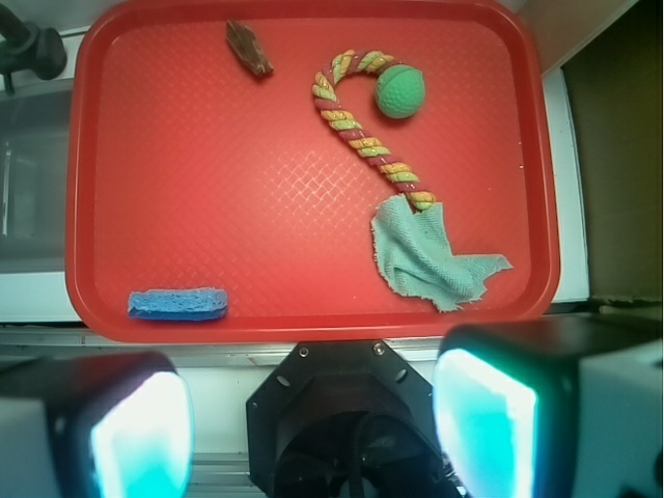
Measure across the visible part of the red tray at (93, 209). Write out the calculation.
Physical size ≈ 41.5 cm
Edges: (68, 171), (551, 171)
Size in pixels = 551 - 68 = 483 px
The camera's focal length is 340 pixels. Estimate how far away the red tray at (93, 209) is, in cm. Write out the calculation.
Depth = focal length · physical size / size in pixels = 340 · 41.5 / 483 = 29.2 cm
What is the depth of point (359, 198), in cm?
29.3
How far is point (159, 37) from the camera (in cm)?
30.0
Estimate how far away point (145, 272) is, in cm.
28.6
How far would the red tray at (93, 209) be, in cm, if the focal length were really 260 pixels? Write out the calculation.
Depth = focal length · physical size / size in pixels = 260 · 41.5 / 483 = 22.3 cm
